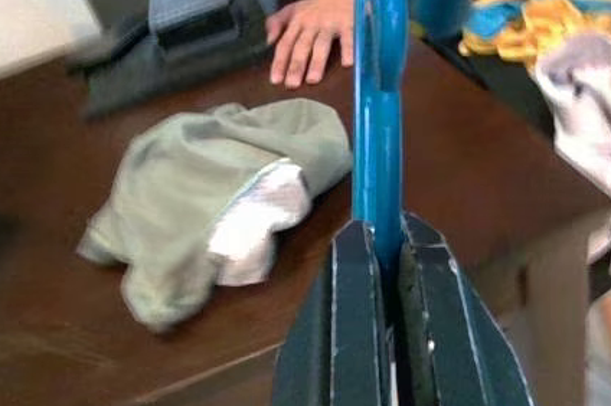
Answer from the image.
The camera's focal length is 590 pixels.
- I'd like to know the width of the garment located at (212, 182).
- Approximately 16.5 cm.
